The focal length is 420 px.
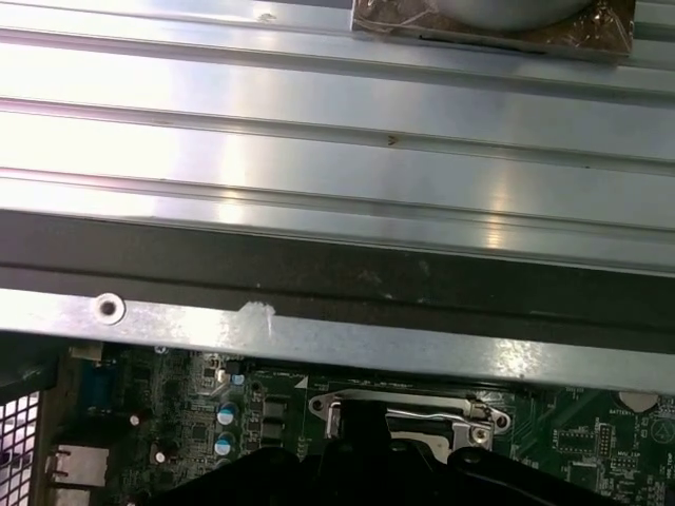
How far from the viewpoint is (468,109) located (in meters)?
0.242

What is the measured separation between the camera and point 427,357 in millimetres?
64

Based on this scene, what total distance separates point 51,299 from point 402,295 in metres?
0.054

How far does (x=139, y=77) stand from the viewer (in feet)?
0.777

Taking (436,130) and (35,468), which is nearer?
(35,468)

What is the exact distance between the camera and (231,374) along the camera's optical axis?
0.643 feet

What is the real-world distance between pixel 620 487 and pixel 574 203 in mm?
153

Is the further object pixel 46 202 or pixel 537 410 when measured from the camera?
pixel 46 202

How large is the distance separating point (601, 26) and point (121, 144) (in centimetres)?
28.0

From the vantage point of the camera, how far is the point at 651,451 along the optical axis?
213mm

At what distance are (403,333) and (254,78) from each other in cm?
21.6

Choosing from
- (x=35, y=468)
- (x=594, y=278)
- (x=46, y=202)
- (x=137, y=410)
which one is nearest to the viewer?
(x=594, y=278)

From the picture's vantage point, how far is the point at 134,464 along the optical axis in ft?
0.687

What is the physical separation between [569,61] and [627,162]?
0.069m

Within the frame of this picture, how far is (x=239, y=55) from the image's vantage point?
0.238m

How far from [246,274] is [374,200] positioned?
186mm

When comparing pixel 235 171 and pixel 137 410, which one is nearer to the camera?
pixel 137 410

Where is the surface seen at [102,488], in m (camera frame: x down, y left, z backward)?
(0.107, 0.108, -0.192)

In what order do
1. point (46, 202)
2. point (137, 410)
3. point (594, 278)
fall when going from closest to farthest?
1. point (594, 278)
2. point (137, 410)
3. point (46, 202)

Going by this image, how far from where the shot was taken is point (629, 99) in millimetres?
243

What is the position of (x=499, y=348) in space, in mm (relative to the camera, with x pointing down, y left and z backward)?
(14, -25, -64)

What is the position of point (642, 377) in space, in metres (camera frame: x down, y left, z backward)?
(0.019, -0.048, -0.065)

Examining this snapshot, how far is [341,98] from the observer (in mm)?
241
